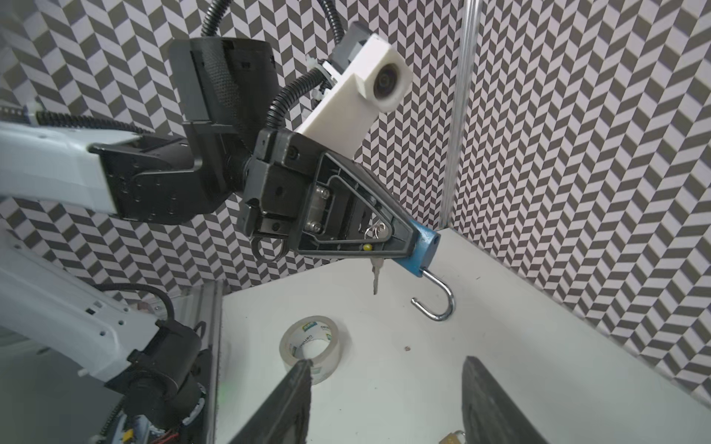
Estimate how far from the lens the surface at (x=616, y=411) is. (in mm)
381

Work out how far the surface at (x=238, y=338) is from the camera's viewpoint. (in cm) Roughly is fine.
50

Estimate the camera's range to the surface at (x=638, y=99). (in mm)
416

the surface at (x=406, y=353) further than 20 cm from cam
yes

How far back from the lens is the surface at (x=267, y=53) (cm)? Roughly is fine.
19

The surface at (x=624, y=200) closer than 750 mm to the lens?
yes

